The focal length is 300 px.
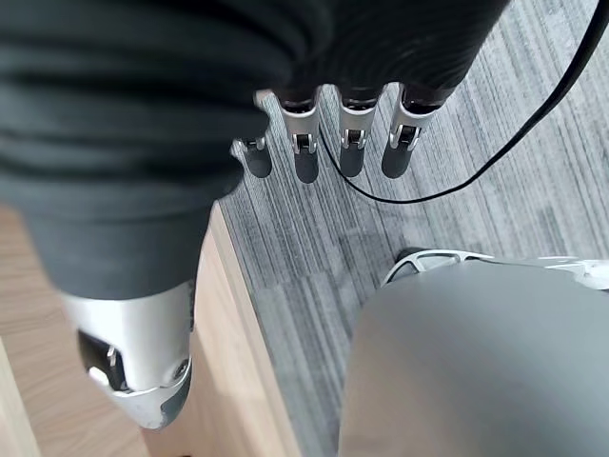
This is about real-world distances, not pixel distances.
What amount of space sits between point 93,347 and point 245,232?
645 mm

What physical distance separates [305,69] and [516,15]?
69.8 cm

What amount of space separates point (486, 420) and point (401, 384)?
0.109ft

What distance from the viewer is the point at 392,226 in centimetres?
60.8

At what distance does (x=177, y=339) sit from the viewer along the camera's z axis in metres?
0.072

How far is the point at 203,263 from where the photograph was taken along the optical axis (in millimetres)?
667

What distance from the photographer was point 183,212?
55 millimetres

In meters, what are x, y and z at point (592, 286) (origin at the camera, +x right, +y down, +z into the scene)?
(0.145, 0.021, 0.142)

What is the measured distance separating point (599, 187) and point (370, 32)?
68.0 centimetres

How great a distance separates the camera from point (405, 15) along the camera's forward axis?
0.194 ft

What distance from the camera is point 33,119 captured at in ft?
0.128

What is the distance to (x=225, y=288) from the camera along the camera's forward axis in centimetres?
65.8

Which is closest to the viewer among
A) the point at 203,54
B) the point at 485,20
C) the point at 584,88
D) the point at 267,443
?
the point at 203,54

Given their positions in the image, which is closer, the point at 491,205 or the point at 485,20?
the point at 485,20

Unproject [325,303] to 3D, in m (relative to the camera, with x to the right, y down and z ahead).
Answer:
(0.079, 0.135, 0.659)

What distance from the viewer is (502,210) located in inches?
21.69

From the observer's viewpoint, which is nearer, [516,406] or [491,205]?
[516,406]

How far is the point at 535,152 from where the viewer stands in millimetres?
530

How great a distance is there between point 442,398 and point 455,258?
0.102m

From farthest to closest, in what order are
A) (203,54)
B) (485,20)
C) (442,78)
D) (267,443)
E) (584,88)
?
(267,443), (584,88), (442,78), (485,20), (203,54)

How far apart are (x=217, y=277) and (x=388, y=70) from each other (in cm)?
62.2

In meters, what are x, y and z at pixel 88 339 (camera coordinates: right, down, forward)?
(-0.041, 0.020, 0.062)

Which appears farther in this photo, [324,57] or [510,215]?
[510,215]
